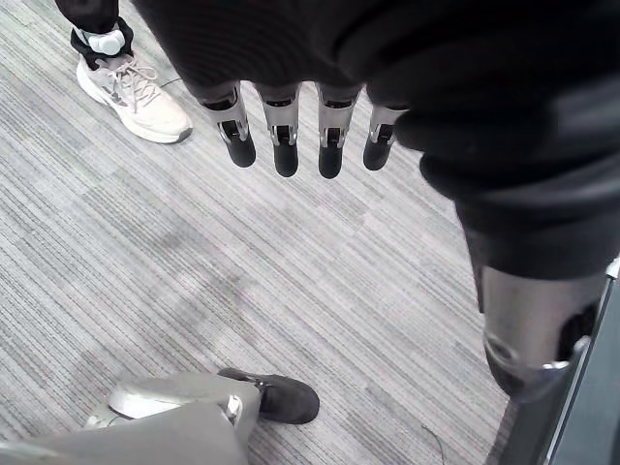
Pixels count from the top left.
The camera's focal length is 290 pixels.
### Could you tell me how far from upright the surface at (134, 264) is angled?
approx. 90°

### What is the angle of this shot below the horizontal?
approx. 64°

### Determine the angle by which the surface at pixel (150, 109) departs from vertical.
approx. 67°

